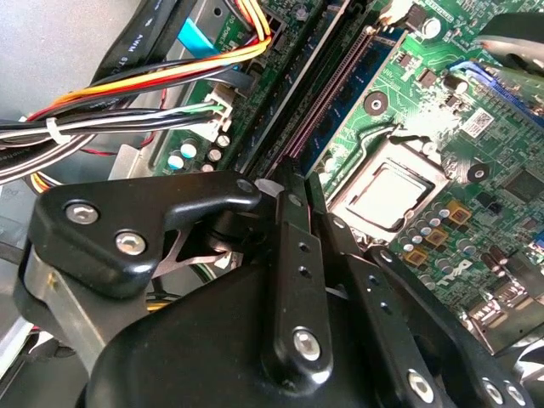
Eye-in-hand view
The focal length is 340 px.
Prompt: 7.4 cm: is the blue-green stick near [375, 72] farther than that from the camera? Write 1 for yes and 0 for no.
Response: 1

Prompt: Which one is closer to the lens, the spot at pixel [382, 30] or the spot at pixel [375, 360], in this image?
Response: The spot at pixel [375, 360].

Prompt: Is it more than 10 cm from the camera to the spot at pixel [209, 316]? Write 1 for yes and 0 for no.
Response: 0

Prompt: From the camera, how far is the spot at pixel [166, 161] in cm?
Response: 18.0 cm.

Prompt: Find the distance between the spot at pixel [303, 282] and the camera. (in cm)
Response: 8.4 cm.

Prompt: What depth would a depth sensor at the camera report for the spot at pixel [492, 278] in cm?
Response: 23.0 cm.

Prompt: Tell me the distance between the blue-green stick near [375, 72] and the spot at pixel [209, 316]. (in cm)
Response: 11.9 cm.

